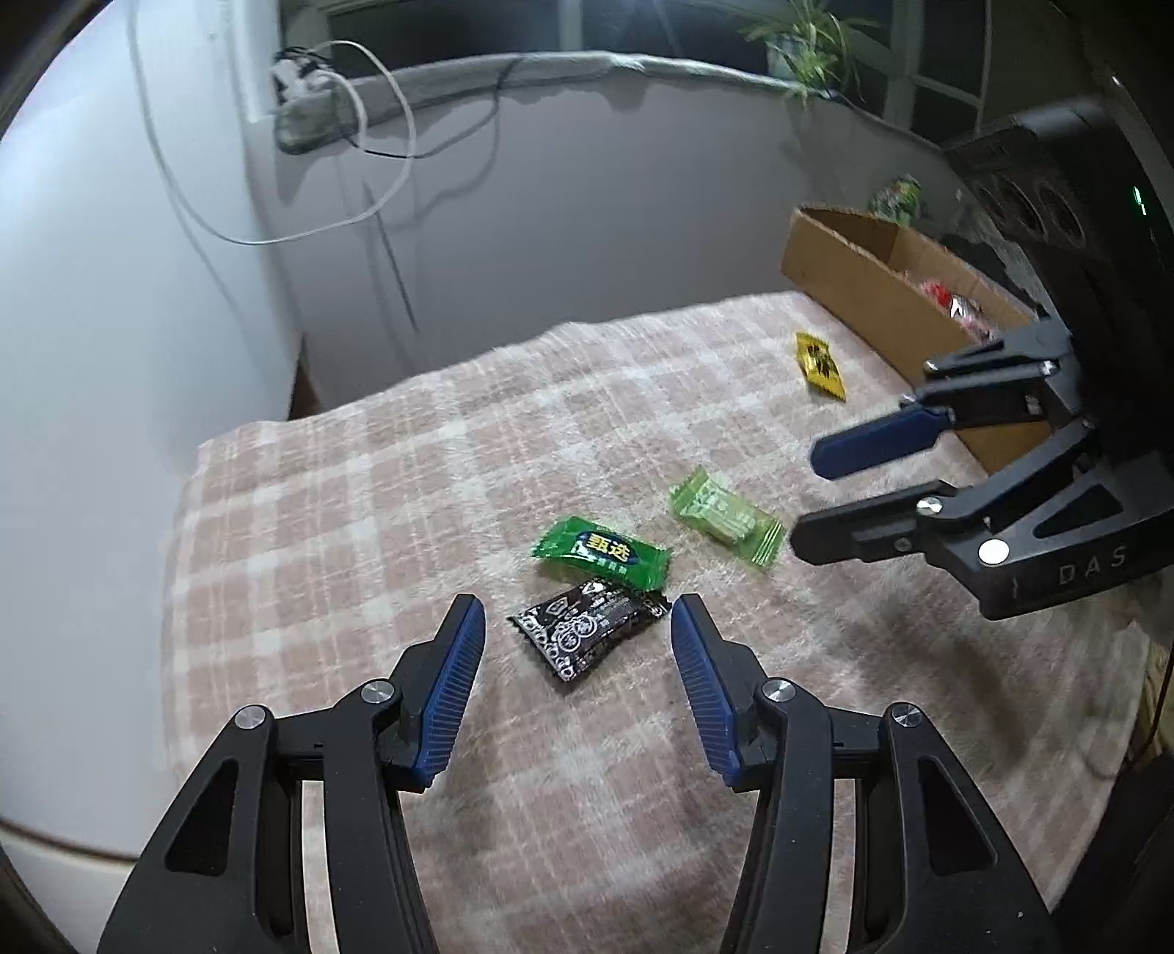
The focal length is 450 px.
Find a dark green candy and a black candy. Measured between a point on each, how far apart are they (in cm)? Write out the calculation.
Dark green candy: pixel (602, 555), depth ≈ 15.2 cm
Black candy: pixel (588, 635), depth ≈ 13.4 cm
Difference across the image ≈ 2.3 cm
Depth difference = 15.2 − 13.4 = 1.8 cm
Distance = √(difference across the image² + depth difference²) = √(2.3² + 1.8²) = 2.9 cm
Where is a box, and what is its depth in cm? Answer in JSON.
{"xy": [859, 294], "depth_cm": 24.0}
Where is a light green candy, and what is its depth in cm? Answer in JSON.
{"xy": [727, 518], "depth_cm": 16.8}
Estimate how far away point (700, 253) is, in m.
0.665
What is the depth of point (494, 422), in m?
0.204
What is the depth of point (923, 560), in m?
0.155
